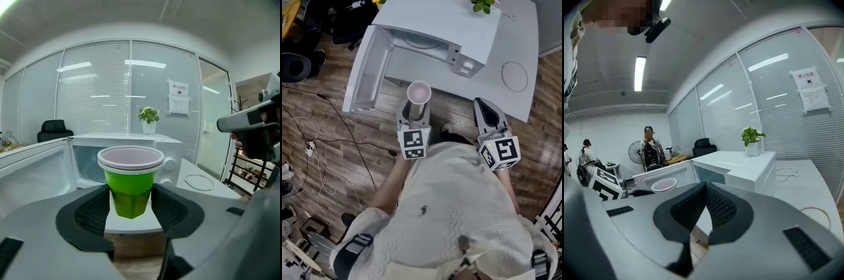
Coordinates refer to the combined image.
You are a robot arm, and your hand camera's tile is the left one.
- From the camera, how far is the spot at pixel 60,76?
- approximately 0.941 meters
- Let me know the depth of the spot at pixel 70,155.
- approximately 0.323 meters
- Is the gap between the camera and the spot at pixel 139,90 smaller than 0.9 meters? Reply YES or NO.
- NO
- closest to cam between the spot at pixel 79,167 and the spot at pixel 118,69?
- the spot at pixel 79,167
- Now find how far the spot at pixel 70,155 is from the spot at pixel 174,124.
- approximately 1.309 meters
